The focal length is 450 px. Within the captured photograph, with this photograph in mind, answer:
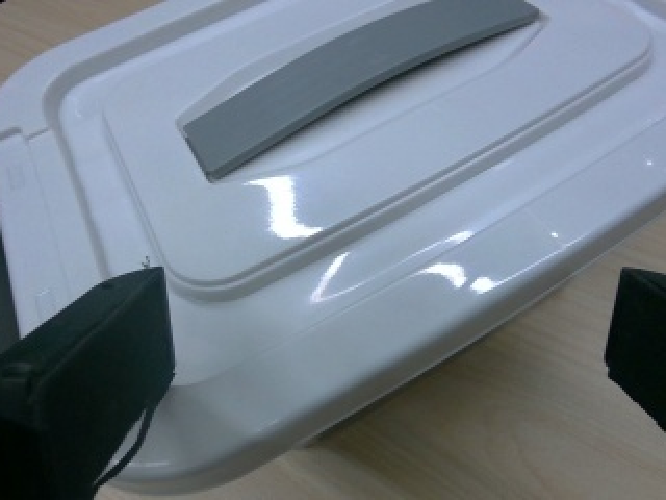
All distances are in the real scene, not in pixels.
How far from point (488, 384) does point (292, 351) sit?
0.498 ft

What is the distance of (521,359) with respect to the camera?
22.2 cm

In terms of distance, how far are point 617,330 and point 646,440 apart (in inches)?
6.34

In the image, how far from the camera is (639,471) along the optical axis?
0.191 meters

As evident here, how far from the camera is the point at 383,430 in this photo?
21.3 cm

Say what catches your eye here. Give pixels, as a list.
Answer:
- grey handle (367, 71)

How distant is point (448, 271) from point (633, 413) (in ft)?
0.539

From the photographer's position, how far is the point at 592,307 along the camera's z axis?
0.758ft

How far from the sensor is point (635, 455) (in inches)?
7.65

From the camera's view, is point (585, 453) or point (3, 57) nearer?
point (585, 453)

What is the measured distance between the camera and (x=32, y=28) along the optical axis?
1.459 ft

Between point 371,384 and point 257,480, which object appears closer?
point 371,384

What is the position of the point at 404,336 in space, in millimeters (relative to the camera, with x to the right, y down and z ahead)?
(16, 19, 98)

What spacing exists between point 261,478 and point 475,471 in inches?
3.83

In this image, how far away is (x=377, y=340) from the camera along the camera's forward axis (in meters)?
0.098

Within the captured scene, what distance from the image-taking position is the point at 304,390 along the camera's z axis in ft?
0.309

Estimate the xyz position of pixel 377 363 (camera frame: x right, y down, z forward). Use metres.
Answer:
(0.010, 0.024, 0.096)

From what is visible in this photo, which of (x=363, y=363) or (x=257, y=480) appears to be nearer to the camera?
(x=363, y=363)
